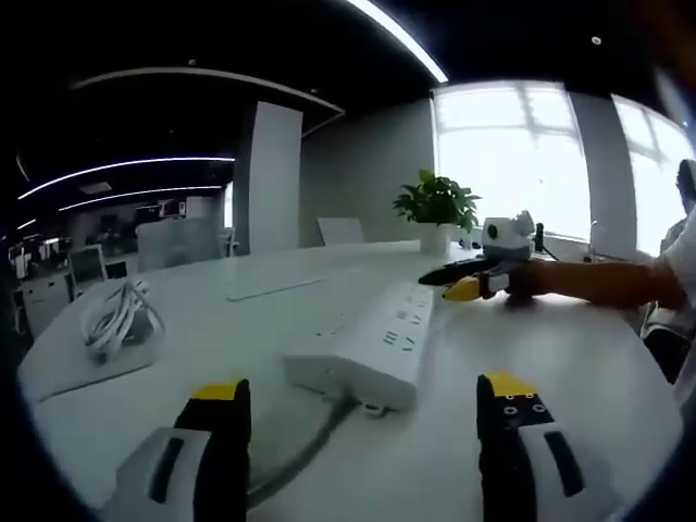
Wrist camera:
the surface at column 179, row 371 → the surface at column 298, row 446 length ... 0.11 meters
the surface at column 287, row 277 z-depth ... 0.44 meters
proximity winner the surface at column 376, row 210 vs the surface at column 251, row 223 ... The surface at column 251, row 223
the surface at column 298, row 446 depth ... 0.09 meters
the surface at column 433, row 197 range from camera ... 0.87 meters
